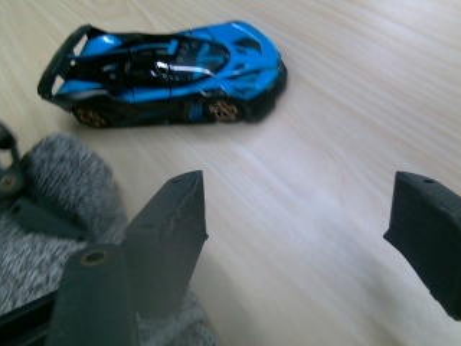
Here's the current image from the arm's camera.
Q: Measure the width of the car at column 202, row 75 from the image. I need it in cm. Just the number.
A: 5.3
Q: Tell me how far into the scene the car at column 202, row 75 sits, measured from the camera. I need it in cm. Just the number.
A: 18.2
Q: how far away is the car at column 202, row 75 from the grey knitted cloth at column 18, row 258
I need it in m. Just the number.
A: 0.124
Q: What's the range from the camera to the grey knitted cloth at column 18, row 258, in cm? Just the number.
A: 12.3
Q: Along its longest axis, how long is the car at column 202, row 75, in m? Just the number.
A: 0.154
